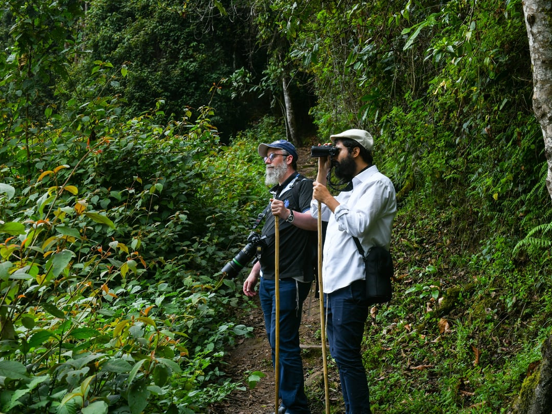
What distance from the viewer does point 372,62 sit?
745 cm

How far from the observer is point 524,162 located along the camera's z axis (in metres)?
5.02

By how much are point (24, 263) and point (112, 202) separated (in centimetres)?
476

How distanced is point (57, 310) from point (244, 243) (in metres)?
5.64

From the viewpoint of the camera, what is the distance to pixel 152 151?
7.37 meters

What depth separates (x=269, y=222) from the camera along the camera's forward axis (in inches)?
176

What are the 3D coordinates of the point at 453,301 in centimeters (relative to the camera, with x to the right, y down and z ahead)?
(192, 102, 546)

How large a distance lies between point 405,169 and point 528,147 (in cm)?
305

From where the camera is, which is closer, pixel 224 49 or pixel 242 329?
pixel 242 329

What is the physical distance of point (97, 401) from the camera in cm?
225

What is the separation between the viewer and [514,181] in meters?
5.18

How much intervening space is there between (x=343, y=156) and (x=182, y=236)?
4314 mm

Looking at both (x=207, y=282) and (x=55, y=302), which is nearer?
(x=55, y=302)

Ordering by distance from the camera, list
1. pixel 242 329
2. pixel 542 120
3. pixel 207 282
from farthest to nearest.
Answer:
pixel 207 282, pixel 242 329, pixel 542 120

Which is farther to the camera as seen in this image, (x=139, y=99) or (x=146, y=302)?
(x=139, y=99)

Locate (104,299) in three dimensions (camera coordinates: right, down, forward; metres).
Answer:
(-1.89, 1.02, 5.64)

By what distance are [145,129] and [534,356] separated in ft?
21.2

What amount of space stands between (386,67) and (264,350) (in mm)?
4336

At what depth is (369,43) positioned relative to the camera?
7327 mm

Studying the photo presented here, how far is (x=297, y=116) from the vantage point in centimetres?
1988

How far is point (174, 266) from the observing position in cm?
655

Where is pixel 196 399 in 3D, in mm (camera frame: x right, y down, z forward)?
(-638, 1543, 4087)

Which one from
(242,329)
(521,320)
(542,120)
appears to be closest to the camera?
(542,120)
